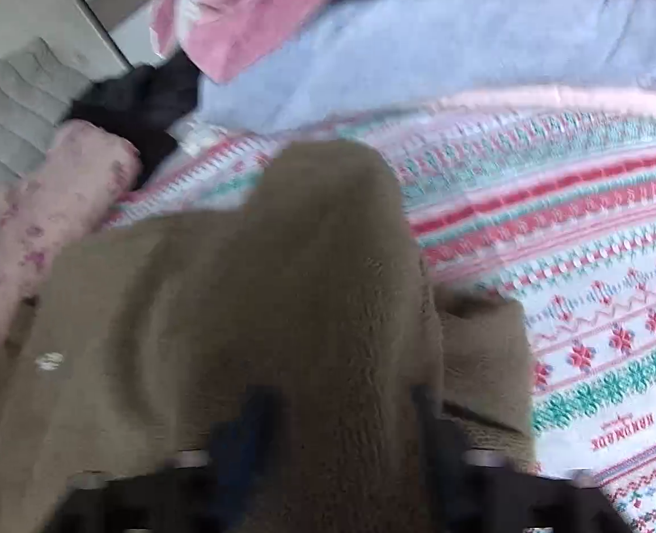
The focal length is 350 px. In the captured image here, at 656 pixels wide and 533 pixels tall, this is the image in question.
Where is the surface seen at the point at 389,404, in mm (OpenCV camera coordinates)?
(17, 39, 92)

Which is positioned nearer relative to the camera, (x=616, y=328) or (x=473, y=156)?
(x=616, y=328)

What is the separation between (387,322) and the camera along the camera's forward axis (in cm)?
10.9

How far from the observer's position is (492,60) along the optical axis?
232mm

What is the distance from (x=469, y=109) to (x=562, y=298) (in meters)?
0.19

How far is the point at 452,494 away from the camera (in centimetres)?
5.9

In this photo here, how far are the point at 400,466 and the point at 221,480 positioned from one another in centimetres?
4.6

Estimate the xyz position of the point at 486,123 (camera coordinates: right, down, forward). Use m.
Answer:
(0.135, -0.126, 0.261)

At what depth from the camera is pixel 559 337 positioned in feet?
0.52

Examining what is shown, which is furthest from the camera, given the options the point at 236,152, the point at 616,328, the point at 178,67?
the point at 178,67

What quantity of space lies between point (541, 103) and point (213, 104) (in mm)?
316

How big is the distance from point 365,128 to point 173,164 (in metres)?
0.34

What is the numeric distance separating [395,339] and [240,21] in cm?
29.9

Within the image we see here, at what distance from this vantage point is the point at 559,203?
0.650 feet

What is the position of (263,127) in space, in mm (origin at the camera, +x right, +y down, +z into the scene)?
(-69, -150, 348)

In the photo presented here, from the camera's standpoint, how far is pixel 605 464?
11.2 centimetres

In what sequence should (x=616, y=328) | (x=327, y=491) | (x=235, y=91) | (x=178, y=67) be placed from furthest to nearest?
(x=178, y=67) → (x=235, y=91) → (x=616, y=328) → (x=327, y=491)

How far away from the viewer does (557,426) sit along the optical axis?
0.14m

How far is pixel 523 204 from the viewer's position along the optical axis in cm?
20.9

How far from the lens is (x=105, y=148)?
1.399 ft

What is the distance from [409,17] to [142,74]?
0.68 meters

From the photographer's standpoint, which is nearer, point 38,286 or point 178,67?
point 38,286

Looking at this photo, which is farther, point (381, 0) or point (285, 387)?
point (381, 0)
